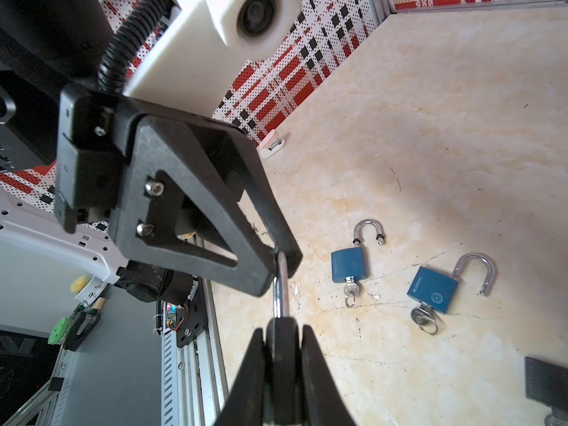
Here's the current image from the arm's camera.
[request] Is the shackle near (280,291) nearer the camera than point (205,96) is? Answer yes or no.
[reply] yes
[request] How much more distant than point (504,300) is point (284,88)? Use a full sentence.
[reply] Along the optical axis, point (284,88) is offset behind point (504,300) by 44.1 centimetres.
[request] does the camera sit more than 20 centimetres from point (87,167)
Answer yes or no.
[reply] no
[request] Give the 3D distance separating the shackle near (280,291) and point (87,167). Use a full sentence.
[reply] In the real scene, the shackle near (280,291) and point (87,167) are separated by 9.4 centimetres, point to point.
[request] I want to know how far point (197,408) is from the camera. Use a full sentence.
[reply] In camera coordinates, point (197,408) has a depth of 35.6 centimetres.
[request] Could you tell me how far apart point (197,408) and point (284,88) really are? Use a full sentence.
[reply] The distance separating point (197,408) and point (284,88) is roughly 69.3 centimetres.
